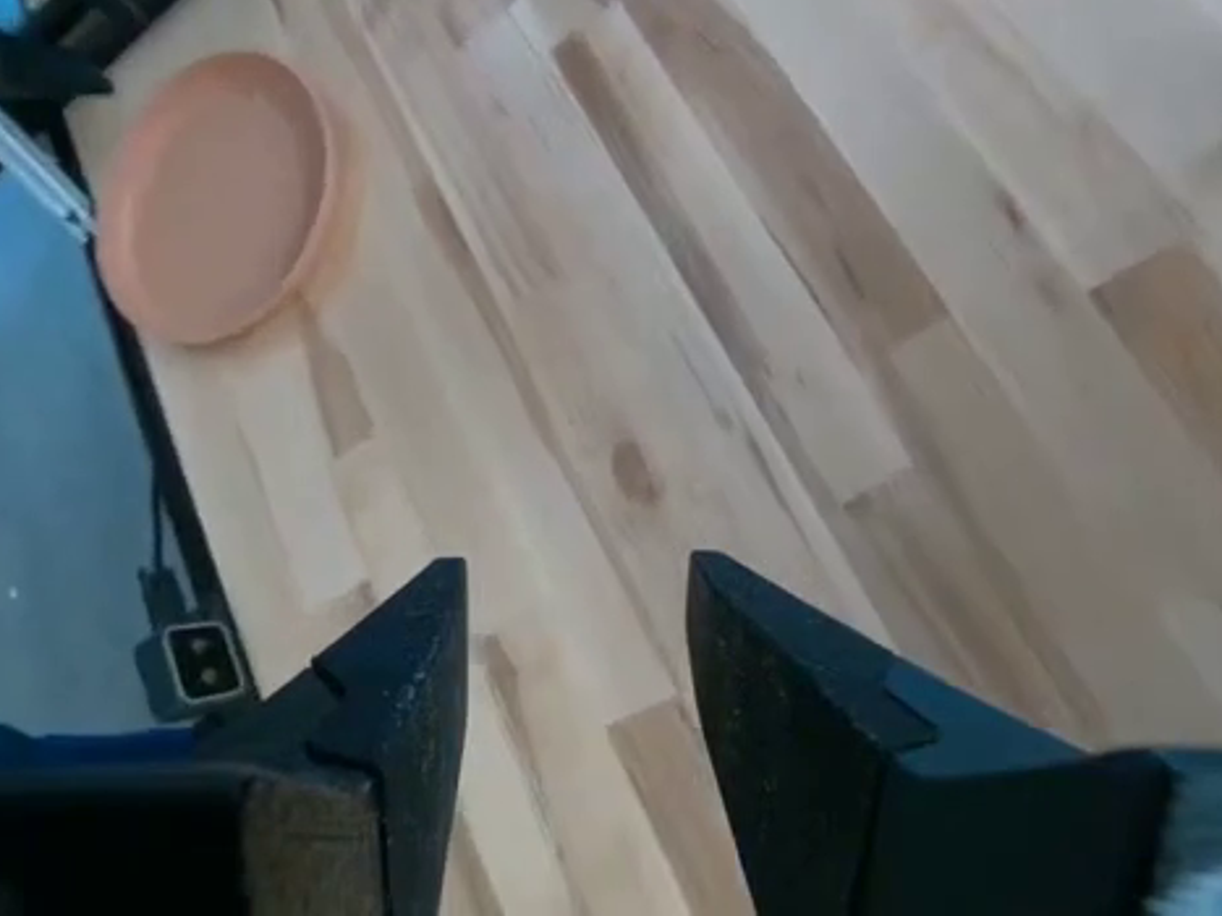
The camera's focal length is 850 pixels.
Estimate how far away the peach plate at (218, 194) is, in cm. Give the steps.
Real span ≈ 18.5 cm
Opposite edges: (150, 332), (289, 69)
Span in pixels = sqrt((289 - 150)^2 + (332 - 69)^2) = 297 px
Distance = focal length * real span / span in pixels = 850 * 18.5 / 297 = 52.9 cm
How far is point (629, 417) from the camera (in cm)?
41.2
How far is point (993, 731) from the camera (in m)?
0.063
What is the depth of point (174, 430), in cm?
53.6
